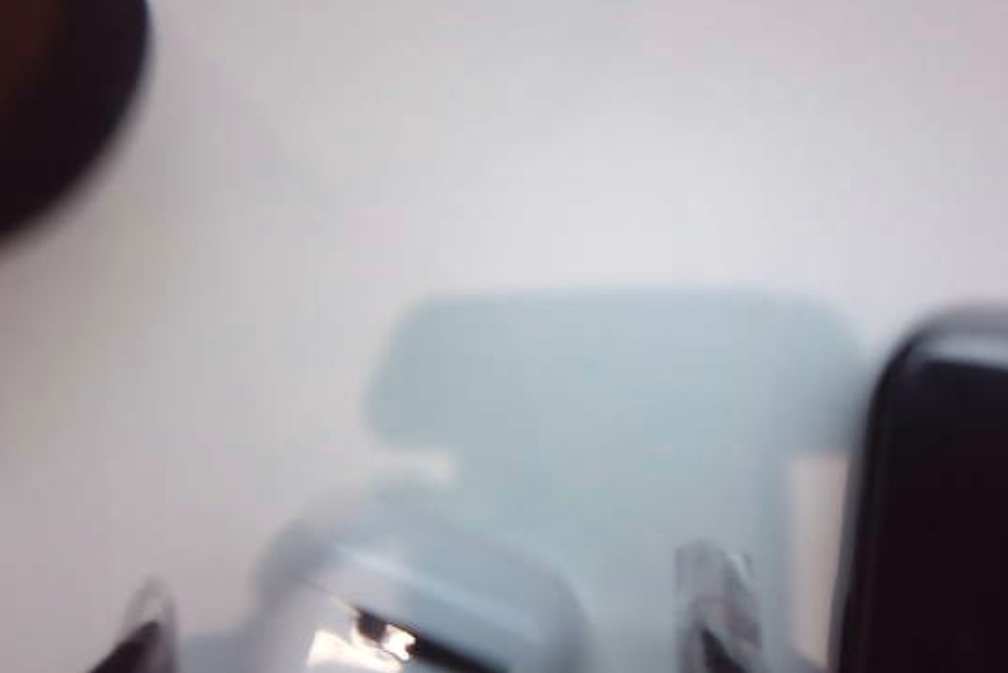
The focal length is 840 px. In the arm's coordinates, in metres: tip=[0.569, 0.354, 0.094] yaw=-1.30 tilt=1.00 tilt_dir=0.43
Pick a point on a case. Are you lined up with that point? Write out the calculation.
Case: pixel (422, 625)
Going straight down, the gripper lands at: (493, 651)
Gap right in the picture ≈ -0.011 m
Gap up in the picture ≈ 0.004 m
Picture right, in the arm's axes = (cos(yaw), sin(yaw)) = (cos(-1.30), sin(-1.30)) = (0.267, -0.964)
Picture up, in the arm's axes = (-sin(yaw), cos(yaw)) = (0.964, 0.267)
Move = gap right × picture right + gap up × picture up = -0.011 × (0.267, -0.964) + 0.004 × (0.964, 0.267) = (0.001, 0.012) m
New position = tip + move = (0.569, 0.354) + (0.001, 0.012) = (0.570, 0.366) m
Distance to move = √(0.001² + 0.012²) = 0.012 m
Lined up (within 0.02 m)? 0.012 < 0.02, so yes
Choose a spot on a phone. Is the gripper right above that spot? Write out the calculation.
Phone: pixel (977, 552)
Going straight down, the gripper lands at: (493, 651)
Gap right in the picture ≈ 0.067 m
Gap up in the picture ≈ 0.015 m
Picture right, in the arm's axes = (cos(yaw), sin(yaw)) = (cos(-1.30), sin(-1.30)) = (0.267, -0.964)
Picture up, in the arm's axes = (-sin(yaw), cos(yaw)) = (0.964, 0.267)
Move = gap right × picture right + gap up × picture up = 0.067 × (0.267, -0.964) + 0.015 × (0.964, 0.267) = (0.032, -0.061) m
New position = tip + move = (0.569, 0.354) + (0.032, -0.061) = (0.601, 0.293) m
Distance to move = √(0.032² + (-0.061)²) = 0.069 m
Lined up (within 0.02 m)? 0.069 ≥ 0.02, so no
